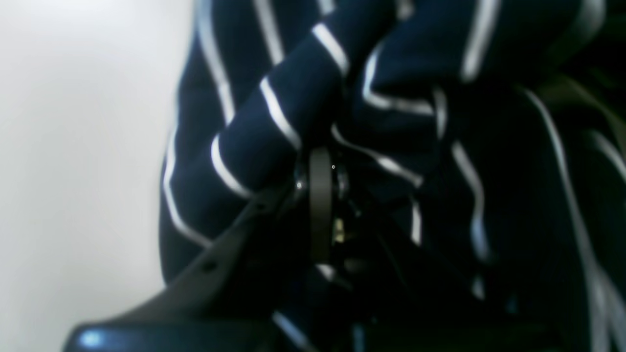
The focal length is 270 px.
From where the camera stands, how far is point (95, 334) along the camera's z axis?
0.128 ft

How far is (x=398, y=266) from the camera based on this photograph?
6.3 centimetres

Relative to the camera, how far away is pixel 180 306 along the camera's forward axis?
2.02 inches

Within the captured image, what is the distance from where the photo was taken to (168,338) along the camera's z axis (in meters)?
0.038

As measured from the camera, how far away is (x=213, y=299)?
0.053 meters

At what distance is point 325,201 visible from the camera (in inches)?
3.72

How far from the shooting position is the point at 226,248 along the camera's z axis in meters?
0.067

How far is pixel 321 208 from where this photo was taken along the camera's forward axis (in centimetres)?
9.5
